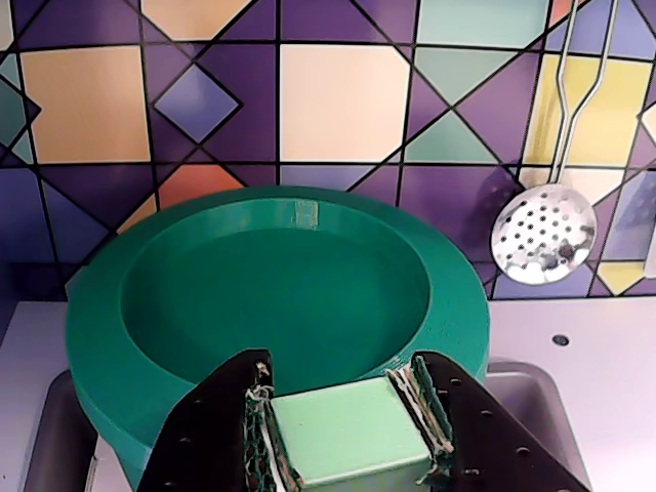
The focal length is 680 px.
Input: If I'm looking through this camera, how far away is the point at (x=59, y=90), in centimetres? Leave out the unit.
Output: 31.6
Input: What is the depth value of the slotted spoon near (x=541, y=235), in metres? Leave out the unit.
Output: 0.363
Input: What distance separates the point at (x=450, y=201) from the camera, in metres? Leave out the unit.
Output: 0.368
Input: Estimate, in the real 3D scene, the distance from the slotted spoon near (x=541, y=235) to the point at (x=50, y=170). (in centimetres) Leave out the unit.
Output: 26.3
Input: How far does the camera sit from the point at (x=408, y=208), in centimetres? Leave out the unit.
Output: 36.8
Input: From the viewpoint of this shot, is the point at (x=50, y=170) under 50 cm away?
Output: Yep
